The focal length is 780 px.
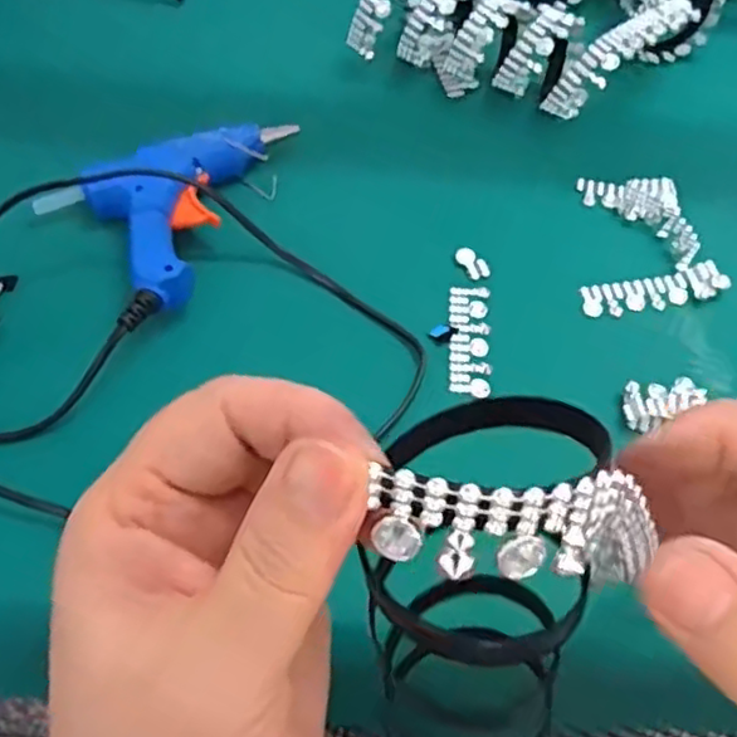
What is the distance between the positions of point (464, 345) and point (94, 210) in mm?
208

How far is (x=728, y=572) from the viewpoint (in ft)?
0.460

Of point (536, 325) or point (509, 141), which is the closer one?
point (536, 325)

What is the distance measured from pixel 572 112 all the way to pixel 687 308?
138 mm

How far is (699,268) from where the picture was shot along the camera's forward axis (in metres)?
0.420

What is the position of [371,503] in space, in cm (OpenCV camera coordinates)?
(0.1, 2.6, 14.7)

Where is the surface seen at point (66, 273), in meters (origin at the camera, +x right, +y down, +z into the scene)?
(-0.165, -0.052, 0.426)

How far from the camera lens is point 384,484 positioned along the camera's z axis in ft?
0.478

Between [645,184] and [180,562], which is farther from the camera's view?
[645,184]

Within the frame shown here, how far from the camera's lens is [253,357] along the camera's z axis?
0.443 m

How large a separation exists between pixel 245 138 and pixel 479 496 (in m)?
0.348

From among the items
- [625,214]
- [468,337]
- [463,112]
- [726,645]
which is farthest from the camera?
[463,112]

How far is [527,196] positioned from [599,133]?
0.068 metres

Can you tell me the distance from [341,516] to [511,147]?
1.237ft

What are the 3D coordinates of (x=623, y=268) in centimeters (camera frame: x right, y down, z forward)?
(13.9, -5.4, 42.6)

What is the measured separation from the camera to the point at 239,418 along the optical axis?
0.158 metres

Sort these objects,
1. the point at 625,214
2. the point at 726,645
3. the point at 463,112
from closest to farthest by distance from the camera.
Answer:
the point at 726,645
the point at 625,214
the point at 463,112

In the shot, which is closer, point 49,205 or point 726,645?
point 726,645

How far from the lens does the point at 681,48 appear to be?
521 millimetres

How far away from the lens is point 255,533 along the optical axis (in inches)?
5.73

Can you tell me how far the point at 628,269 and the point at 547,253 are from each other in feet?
0.144

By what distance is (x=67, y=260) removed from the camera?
425 millimetres

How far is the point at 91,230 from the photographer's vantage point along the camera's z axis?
433 millimetres
